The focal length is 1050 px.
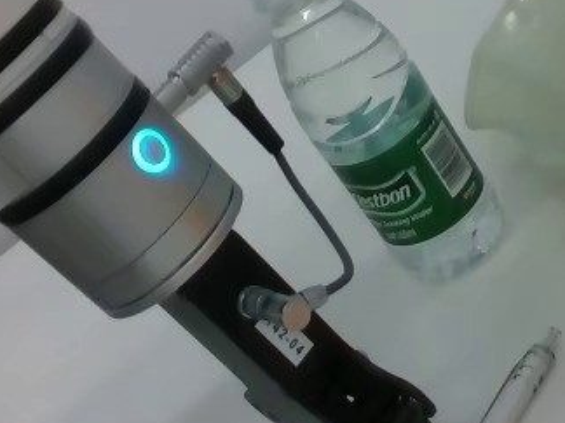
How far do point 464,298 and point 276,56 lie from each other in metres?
0.143

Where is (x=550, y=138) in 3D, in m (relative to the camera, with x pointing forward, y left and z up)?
(0.499, -0.129, 0.035)

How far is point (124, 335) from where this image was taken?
0.658m

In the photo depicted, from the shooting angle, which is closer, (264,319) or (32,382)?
(264,319)

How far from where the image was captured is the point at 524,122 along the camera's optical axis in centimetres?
51.1

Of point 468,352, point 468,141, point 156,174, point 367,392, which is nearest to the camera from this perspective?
point 156,174

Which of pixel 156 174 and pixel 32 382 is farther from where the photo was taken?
pixel 32 382

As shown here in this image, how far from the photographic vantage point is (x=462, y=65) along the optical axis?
2.208 ft

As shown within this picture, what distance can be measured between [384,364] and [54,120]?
0.834 ft

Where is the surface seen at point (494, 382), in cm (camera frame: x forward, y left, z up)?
(43.8, -8.9, -7.2)

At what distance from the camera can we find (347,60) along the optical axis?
45.8 centimetres

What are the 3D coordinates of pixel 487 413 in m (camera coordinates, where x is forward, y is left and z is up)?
(0.417, -0.082, -0.081)

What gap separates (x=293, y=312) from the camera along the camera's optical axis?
12.60 inches

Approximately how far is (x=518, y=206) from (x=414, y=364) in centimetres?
10.4

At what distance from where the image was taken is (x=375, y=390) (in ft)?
1.111

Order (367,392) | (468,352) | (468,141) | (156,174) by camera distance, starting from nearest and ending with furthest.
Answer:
(156,174) → (367,392) → (468,352) → (468,141)

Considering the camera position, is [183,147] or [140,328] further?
[140,328]

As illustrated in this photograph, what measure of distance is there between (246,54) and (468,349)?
52.0cm

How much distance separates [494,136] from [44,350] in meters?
0.324

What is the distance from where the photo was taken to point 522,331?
0.452 m

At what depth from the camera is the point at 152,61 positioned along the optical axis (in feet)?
2.978

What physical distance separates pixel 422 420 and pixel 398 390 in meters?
0.013

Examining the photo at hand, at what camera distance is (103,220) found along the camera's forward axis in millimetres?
292
